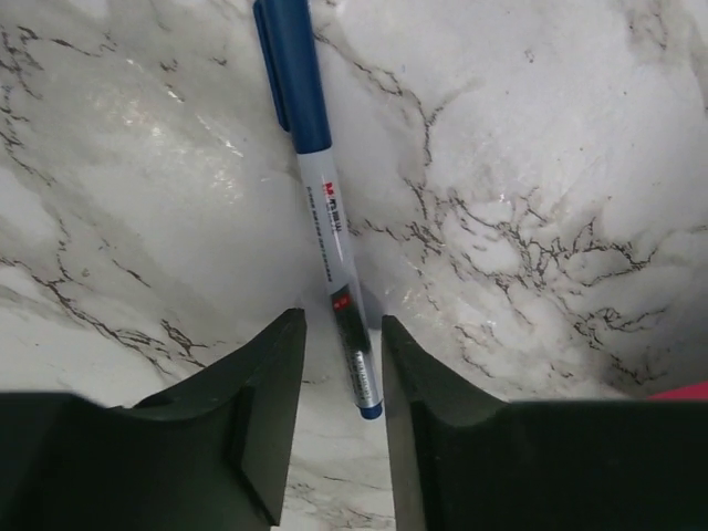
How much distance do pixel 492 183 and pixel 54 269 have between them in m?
0.143

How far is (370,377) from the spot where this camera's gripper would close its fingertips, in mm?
27

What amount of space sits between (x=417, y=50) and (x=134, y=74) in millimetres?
78

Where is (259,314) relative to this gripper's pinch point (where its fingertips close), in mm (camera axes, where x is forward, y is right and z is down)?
(1, -27, -4)

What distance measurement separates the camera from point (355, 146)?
12.9 cm

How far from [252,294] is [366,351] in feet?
0.147

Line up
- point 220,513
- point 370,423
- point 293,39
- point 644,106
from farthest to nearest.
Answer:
point 370,423 → point 644,106 → point 293,39 → point 220,513

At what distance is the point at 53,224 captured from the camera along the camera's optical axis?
131mm

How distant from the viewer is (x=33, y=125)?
120mm

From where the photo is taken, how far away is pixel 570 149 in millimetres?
134

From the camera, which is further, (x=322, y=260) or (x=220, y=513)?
(x=322, y=260)

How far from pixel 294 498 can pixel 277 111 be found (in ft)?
0.527

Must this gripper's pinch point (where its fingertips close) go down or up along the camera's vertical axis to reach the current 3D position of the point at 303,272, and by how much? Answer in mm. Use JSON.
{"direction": "up", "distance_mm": 18}

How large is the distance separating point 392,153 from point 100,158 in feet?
0.280

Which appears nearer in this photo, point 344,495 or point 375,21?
point 375,21

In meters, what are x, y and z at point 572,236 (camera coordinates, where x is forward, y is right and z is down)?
(0.147, 0.074, -0.012)

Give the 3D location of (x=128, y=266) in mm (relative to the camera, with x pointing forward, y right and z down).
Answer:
(139, -74, -2)

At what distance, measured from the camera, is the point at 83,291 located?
14.1 centimetres

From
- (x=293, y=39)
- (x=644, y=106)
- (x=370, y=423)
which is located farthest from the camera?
(x=370, y=423)

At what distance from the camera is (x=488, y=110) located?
127mm

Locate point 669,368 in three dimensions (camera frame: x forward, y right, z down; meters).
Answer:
(0.176, 0.128, 0.040)

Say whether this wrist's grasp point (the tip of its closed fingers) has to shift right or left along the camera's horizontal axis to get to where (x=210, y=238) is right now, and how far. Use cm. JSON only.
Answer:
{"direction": "left", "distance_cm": 4.0}

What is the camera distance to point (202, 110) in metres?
0.121

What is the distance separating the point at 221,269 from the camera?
0.466ft

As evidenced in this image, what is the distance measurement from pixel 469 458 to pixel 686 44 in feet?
0.465

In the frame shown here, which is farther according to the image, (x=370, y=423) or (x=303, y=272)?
(x=370, y=423)

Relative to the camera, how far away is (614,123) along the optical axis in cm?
13.2
